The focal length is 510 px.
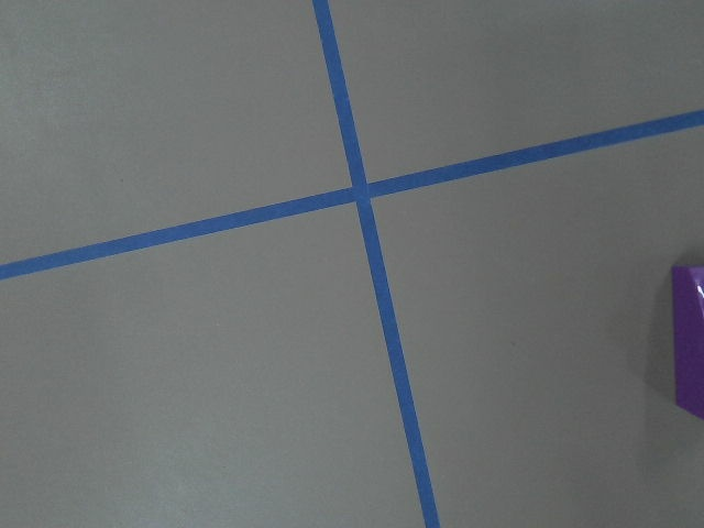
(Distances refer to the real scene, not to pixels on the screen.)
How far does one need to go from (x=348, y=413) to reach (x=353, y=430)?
1.3cm

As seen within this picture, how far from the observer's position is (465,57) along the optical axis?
0.34 m

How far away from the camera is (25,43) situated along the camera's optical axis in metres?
0.35

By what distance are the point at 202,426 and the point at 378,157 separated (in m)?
0.22

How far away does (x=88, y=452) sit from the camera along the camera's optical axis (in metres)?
0.36

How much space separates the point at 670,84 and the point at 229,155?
0.963 feet

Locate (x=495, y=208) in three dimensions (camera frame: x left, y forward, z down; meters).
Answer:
(-0.095, 0.340, -0.039)

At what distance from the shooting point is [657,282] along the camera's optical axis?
339 mm

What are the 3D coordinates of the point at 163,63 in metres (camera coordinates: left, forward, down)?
(0.127, 0.343, -0.137)

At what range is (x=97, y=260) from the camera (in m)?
0.35

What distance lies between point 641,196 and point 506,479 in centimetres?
21.0

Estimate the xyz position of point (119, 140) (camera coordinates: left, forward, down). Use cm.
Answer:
(15.8, 34.7, -8.6)

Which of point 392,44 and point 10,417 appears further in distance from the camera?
point 10,417

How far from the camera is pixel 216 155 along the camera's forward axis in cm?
34.5

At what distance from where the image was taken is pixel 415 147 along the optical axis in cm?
34.0

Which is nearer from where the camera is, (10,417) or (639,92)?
(639,92)

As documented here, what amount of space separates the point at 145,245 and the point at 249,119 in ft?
0.36

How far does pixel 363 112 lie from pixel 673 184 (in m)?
0.21

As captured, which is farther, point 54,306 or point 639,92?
point 54,306

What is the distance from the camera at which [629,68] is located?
33.2 cm

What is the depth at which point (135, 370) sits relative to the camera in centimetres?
35.5
